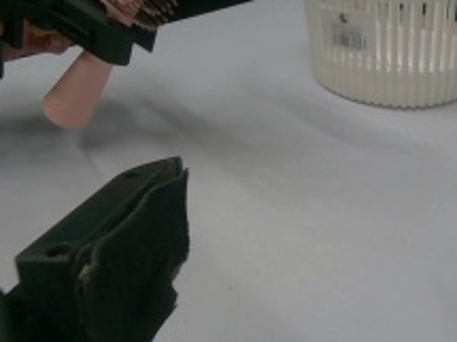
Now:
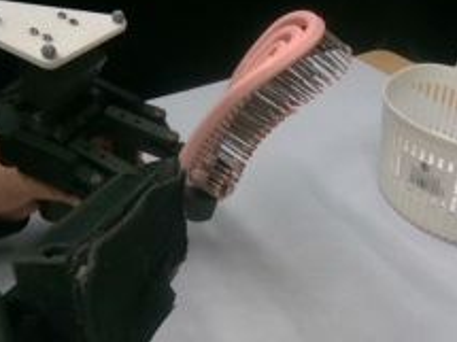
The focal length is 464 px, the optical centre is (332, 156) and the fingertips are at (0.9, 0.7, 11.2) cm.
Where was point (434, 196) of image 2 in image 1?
[358, 52]
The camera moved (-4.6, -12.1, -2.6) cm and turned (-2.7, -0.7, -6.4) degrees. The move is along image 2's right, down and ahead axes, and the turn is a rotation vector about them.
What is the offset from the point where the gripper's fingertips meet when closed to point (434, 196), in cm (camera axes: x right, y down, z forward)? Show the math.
Same point in image 1: (358, 52)
Lens distortion: small
Without the rotation = (358, 52) rotated by (2.7, 0.7, 6.4) degrees = (377, 33)
Parallax in y = 33 − 196 = -163 px
Pixels from centre = 33 − 156 = -123 px
Depth = (focal length × move down − pixels from centre × move ahead) / parallax = (464 × (-12.1) − (-123) × (-2.6)) / (-163) = (-5614.4 − 319.8) / (-163) = -5934.2 / (-163) = 36.4 cm
Right of the camera = (x − centre x) × depth / focal length = (434 − 332) × 36.4 / 464 = 8.0 cm
Down from the camera = (y − centre y) × depth / focal length = (196 − 156) × 36.4 / 464 = 3.1 cm
From the fingertips = (right, down, depth) − fingertips = (8.0, 3.1, 36.4) − (0.9, 0.7, 11.2) = (7.1, 2.4, 25.2) cm
Between the fingers? no
